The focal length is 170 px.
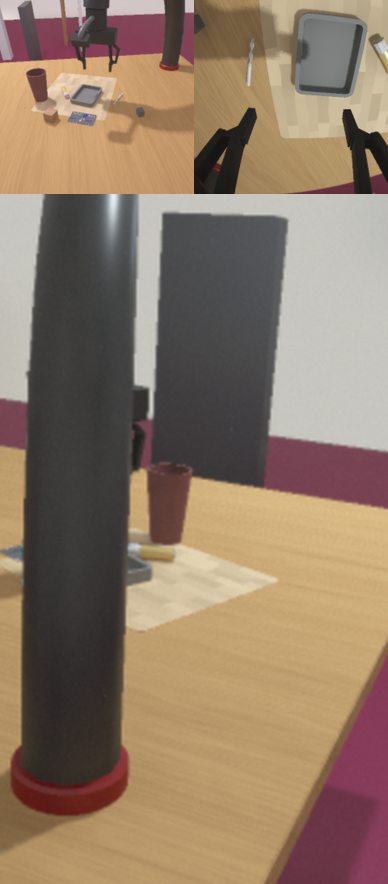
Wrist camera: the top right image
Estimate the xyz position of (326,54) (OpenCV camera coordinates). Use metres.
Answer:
(0.050, -0.059, 0.231)

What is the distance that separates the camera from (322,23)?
0.207 meters

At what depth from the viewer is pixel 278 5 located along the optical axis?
20.3 cm

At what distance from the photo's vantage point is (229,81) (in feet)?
0.915

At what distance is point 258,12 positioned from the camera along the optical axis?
21.2cm

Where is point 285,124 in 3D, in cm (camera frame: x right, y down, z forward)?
(-1.0, 5.2, 31.7)

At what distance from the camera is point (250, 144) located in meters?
0.364

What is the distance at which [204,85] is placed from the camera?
11.50 inches

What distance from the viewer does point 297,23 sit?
0.703 ft

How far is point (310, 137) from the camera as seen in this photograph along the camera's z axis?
33.1 centimetres

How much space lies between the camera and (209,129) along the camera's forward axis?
358 millimetres
